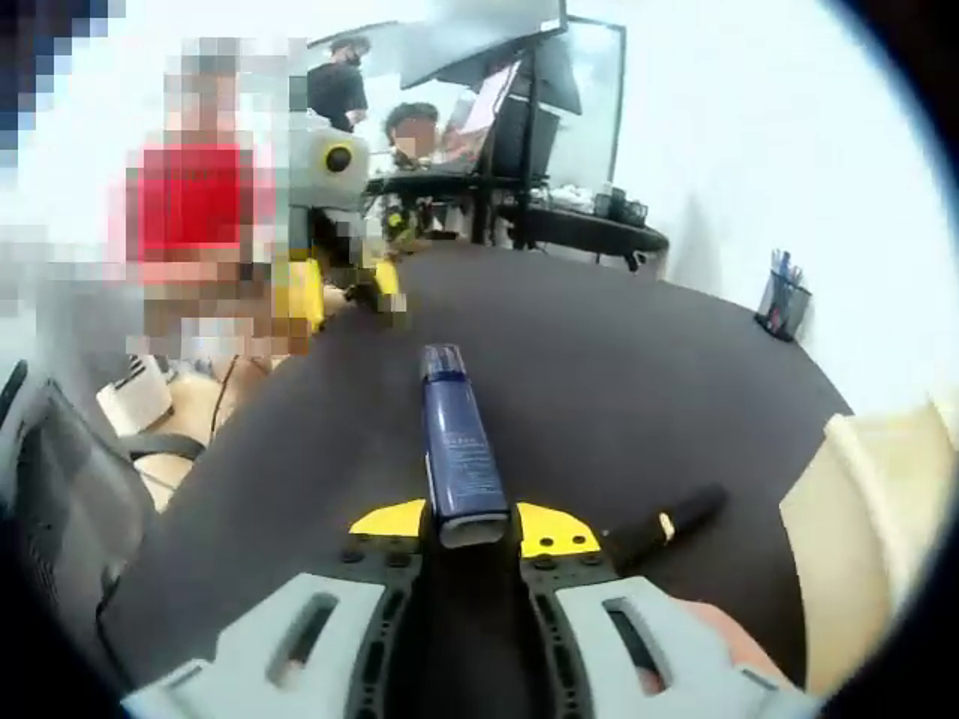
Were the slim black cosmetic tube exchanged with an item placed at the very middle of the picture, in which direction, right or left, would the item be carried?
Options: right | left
right

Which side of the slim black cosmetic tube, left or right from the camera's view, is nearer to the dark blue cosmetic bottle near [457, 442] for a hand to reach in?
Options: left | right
left

